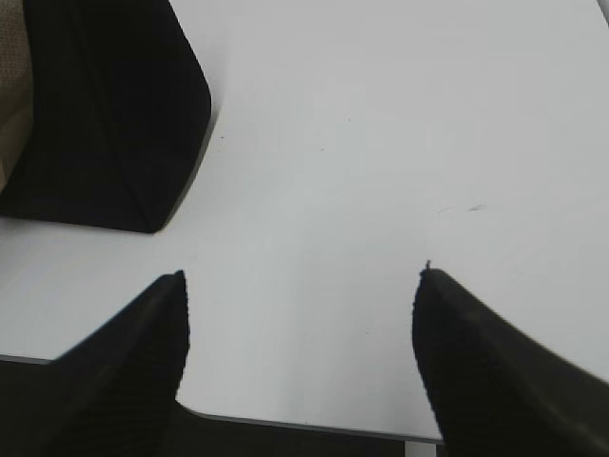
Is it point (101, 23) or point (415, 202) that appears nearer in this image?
point (101, 23)

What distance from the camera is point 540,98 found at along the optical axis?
1.544 ft

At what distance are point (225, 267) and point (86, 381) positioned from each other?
0.301 m

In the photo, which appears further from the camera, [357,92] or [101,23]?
[357,92]

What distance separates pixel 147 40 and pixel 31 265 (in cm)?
20.2

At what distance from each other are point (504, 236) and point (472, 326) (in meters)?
0.315

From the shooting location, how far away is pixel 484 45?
0.524 m

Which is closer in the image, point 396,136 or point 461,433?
point 461,433

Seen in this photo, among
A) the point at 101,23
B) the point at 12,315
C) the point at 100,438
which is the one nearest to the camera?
the point at 100,438

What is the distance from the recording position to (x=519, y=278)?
35.6cm

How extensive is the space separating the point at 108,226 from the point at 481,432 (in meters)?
0.364

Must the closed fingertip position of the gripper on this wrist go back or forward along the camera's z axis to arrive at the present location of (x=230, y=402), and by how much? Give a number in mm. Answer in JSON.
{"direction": "forward", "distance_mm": 191}

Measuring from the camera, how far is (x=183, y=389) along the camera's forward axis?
1.044 feet

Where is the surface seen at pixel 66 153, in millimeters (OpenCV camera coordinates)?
(-171, -41, 335)

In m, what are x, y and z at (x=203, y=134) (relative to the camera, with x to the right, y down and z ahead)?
(-0.098, -0.072, 0.442)

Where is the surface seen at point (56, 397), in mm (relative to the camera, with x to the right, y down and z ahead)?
(-36, 27, 69)

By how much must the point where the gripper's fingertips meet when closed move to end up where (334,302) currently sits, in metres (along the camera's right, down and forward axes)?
(0.022, 0.043, 0.229)

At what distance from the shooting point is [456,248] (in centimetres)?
37.4

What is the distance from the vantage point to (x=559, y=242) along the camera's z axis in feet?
1.223

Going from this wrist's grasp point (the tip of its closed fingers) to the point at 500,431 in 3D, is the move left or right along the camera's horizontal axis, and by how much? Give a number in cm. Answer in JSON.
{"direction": "right", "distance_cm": 3.2}

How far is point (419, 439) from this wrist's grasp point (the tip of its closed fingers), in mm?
223

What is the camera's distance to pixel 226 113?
0.475 m

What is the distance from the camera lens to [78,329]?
34.6 cm

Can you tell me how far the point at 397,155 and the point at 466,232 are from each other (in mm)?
98

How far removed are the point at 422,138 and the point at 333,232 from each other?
0.137 metres

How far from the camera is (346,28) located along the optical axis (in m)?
0.555

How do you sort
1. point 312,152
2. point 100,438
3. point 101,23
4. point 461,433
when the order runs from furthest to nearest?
point 312,152, point 101,23, point 461,433, point 100,438
